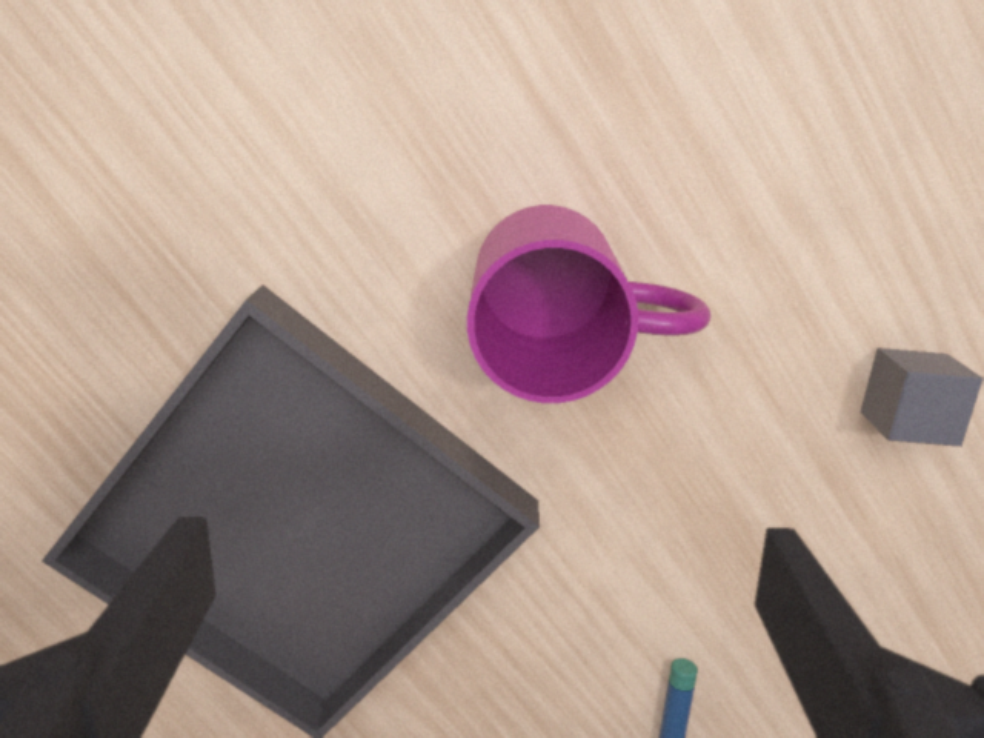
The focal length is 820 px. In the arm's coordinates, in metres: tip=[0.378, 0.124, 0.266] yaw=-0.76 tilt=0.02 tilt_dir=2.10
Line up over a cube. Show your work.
Cube: at (920, 397)
Going straight down, the gripper lands at: (502, 255)
Gap right in the picture ≈ 0.197 m
Gap up in the picture ≈ -0.055 m
Picture right, in the arm's axes = (cos(yaw), sin(yaw)) = (cos(-0.76), sin(-0.76)) = (0.725, -0.689)
Picture up, in the arm's axes = (-sin(yaw), cos(yaw)) = (0.689, 0.725)
Move = gap right × picture right + gap up × picture up = 0.197 × (0.725, -0.689) + (-0.055) × (0.689, 0.725) = (0.105, -0.176) m
New position = tip + move = (0.378, 0.124) + (0.105, -0.176) = (0.483, -0.052) m
Length of the move = √(0.105² + (-0.176)²) = 0.205 m
Lined up before the move (within 0.02 m)? 0.205 ≥ 0.02, so no
